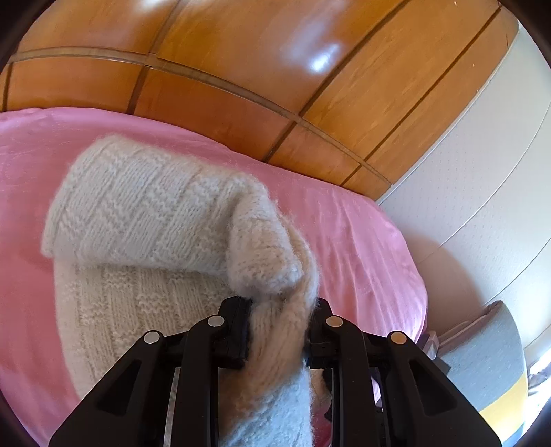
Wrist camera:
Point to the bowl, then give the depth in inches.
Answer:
I can't tell, because I don't see any bowl.
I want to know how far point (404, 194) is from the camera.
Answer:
Roughly 37.4 inches.
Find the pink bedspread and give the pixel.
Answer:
(344, 234)
